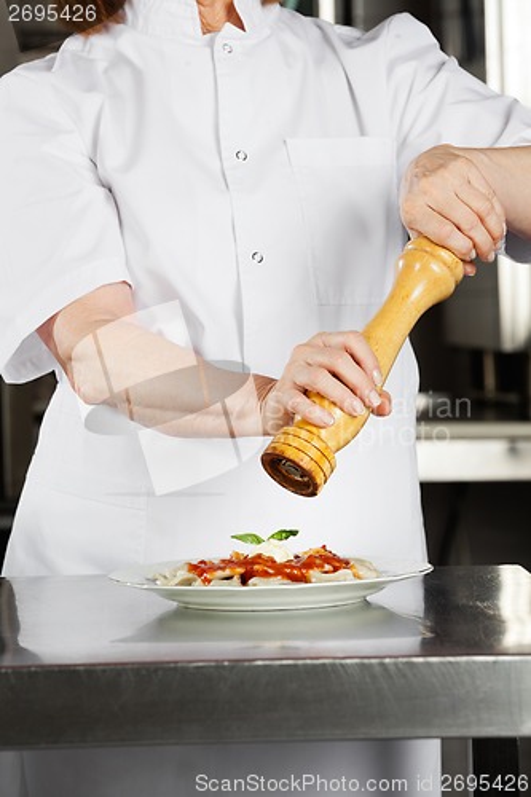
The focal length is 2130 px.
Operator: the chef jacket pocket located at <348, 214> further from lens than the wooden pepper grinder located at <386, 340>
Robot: yes
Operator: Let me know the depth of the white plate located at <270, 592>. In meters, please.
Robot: Its depth is about 1.693 m.
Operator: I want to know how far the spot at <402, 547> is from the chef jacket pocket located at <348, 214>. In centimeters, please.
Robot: It's about 35.7 cm.
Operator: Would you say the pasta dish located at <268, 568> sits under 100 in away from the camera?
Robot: yes
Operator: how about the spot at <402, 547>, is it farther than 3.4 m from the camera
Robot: no
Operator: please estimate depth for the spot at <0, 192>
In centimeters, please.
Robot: 215.6 cm.
